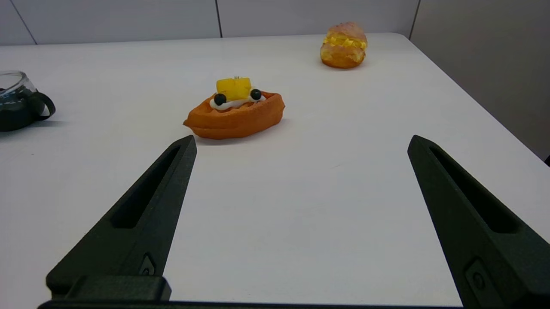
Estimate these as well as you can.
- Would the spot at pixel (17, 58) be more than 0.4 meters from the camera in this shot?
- yep
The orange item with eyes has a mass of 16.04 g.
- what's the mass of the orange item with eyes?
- 16.04 g
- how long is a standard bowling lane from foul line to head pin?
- It's 60 feet, about 18.3 m, from the foul line to the head pin.
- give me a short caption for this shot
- A gripper hovers over a white table with an orange boat-shaped toy and a cream puff-like item on it.
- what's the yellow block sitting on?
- the orange boat-shaped thing
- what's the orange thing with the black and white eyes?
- It looks like a boat-shaped toy or waffle-like figure with googly eyes and a yellow block on top.
